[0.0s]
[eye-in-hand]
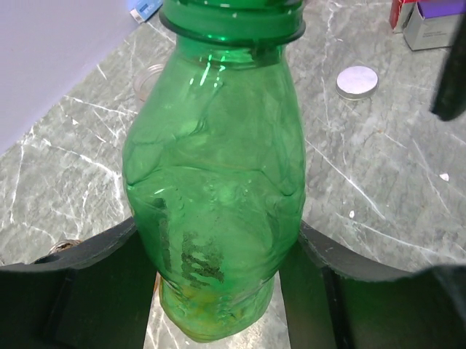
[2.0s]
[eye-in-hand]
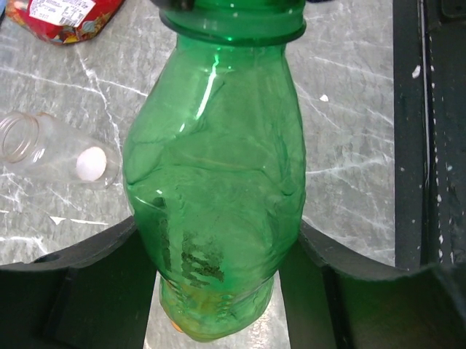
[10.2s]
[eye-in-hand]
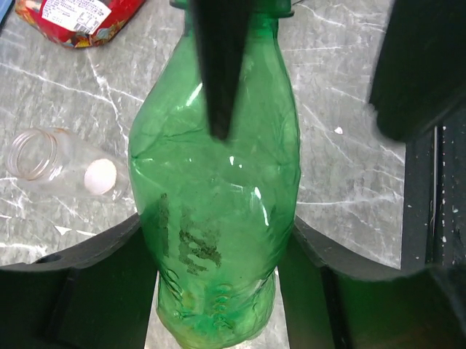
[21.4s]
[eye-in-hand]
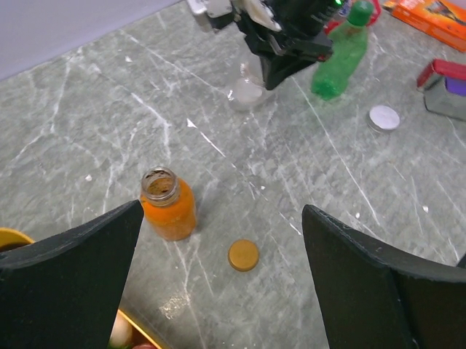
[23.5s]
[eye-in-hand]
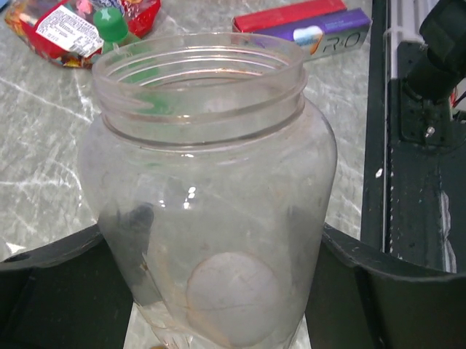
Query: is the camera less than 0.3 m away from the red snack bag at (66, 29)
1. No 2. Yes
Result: 1.
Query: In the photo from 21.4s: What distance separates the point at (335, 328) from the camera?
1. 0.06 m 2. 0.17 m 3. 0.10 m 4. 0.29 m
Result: 3.
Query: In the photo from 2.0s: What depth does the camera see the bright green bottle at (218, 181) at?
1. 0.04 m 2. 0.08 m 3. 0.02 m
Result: 2.
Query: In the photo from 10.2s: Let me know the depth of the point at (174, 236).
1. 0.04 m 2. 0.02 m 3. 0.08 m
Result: 3.
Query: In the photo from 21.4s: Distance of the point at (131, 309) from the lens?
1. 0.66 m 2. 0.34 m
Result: 2.
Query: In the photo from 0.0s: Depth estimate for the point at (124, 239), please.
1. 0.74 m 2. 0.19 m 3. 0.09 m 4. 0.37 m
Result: 3.
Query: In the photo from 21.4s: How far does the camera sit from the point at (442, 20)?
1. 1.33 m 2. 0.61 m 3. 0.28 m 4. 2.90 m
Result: 2.
